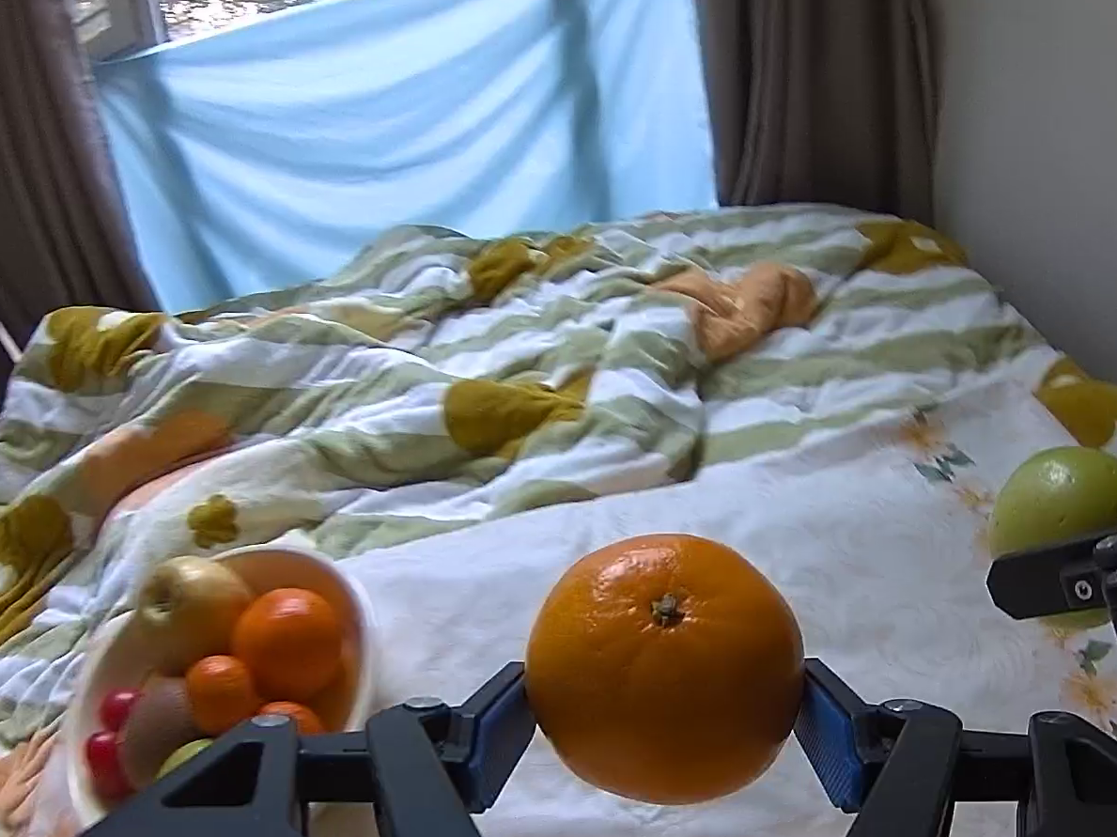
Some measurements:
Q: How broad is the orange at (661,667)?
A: Approx. 5.2 centimeters.
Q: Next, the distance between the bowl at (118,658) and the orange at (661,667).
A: Approx. 35.8 centimeters.
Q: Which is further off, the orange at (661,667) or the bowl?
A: The bowl.
